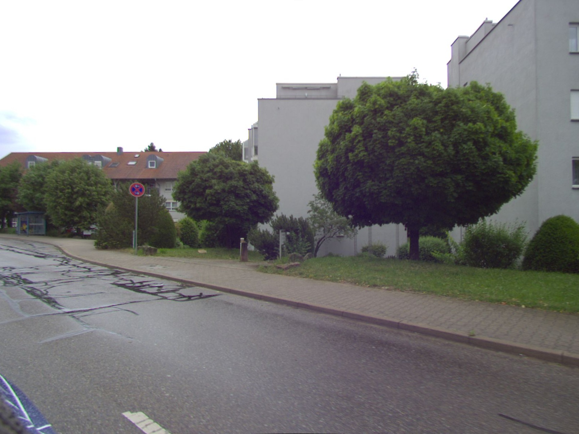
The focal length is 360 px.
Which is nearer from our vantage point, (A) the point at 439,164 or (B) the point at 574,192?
(A) the point at 439,164

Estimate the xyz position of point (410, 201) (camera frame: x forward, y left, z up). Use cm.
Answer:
(1048, -357, 43)

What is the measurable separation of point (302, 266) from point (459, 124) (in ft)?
18.2

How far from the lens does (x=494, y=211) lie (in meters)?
10.8

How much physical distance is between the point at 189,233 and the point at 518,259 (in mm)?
25721

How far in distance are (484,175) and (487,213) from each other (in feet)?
4.93

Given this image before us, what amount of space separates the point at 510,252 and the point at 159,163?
50801 mm

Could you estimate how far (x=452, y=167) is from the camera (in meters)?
9.53

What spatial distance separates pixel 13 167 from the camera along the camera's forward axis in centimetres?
4868

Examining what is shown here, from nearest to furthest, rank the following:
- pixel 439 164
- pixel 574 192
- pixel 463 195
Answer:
pixel 439 164
pixel 463 195
pixel 574 192

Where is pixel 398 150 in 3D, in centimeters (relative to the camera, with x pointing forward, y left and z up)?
(979, -300, 177)

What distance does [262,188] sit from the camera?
17.6 meters

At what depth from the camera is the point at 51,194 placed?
34.2 m

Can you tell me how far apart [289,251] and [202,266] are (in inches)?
108

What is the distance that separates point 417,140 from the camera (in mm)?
9564

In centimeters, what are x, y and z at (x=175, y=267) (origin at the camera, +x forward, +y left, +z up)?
(1128, 352, -153)

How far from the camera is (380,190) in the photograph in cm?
1031

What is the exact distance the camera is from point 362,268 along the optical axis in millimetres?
9407

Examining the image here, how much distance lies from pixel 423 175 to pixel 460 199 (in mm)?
1435

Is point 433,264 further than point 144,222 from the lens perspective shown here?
No

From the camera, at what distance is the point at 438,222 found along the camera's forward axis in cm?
1289

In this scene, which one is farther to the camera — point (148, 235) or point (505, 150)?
point (148, 235)

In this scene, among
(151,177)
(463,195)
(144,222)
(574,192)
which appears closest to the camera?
(463,195)
